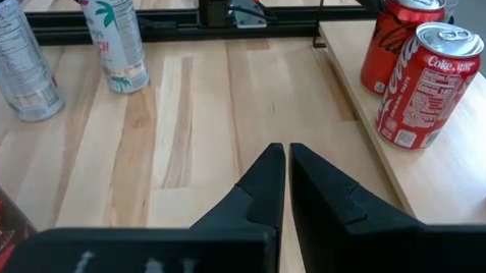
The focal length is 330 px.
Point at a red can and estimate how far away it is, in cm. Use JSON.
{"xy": [438, 64], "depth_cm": 27.6}
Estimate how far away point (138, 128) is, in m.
0.41
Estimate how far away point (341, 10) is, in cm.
62.2
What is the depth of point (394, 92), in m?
0.32
